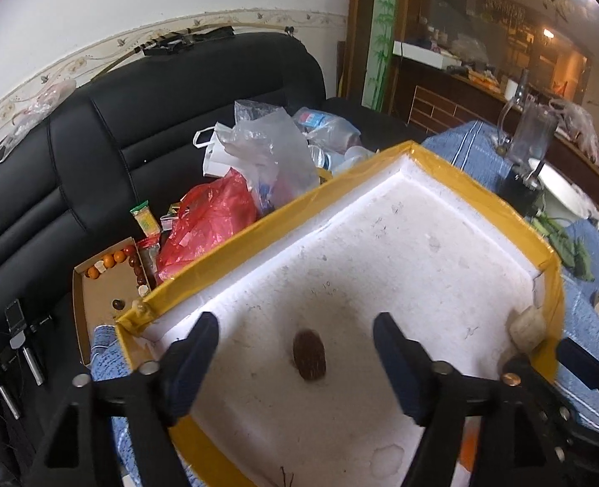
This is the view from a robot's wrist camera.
(1) Which one is more distant from the lens: the yellow-edged tray @ column 231, row 253 or the point at column 389, row 251? Format: JSON
Solution: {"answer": "point at column 389, row 251"}
(2) How much distance separates the camera from the oval brown fruit @ column 309, row 355 (centimeters)? Format: JSON
Solution: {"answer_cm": 14.4}
(3) Tell me the distance between the camera and the point at column 125, row 131. (in centimeters) Format: JSON
Solution: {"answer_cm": 54.9}
